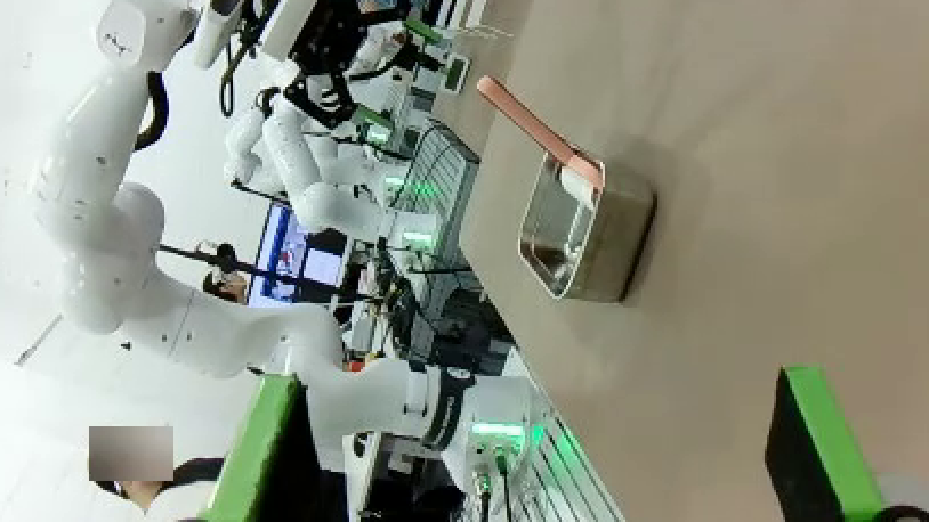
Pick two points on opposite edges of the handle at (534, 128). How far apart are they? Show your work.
True size ~ 14.7 cm
Edge pixels: (479, 79), (601, 186)
Size in the image = sqrt((601 - 479)**2 + (186 - 79)**2) = 162 px
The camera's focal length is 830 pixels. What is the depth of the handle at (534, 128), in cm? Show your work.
Depth = focal length * true size / size in the image = 830 * 14.7 / 162 = 75.3 cm
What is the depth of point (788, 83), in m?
0.562
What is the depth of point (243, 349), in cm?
106.0
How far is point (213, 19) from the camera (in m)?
0.642
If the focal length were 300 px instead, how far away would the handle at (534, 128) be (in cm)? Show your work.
Depth = focal length * true size / size in the image = 300 * 14.7 / 162 = 27.2 cm
